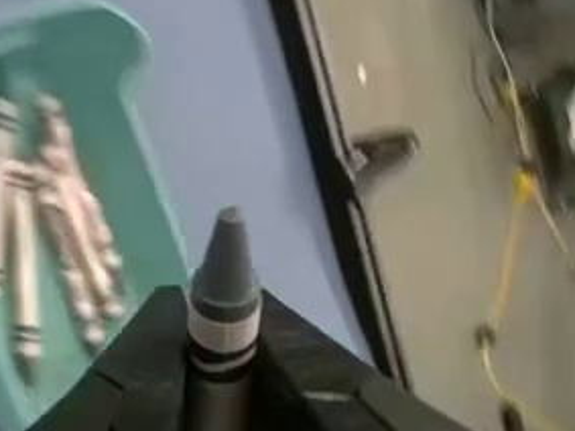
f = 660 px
Prompt: Under 100 centimetres from the camera, the spot at [374, 57]? True or false?
Response: false

Prompt: Is it the spot at [545, 293] or the spot at [287, 198] that's closer to the camera?
Response: It looks like the spot at [287, 198] is nearer.

Prompt: Is the spot at [342, 167] more in the foreground than the spot at [543, 322]? True or false?
Response: true

Prompt: Find the depth of the spot at [159, 360].
Response: Approximately 7.6 centimetres.

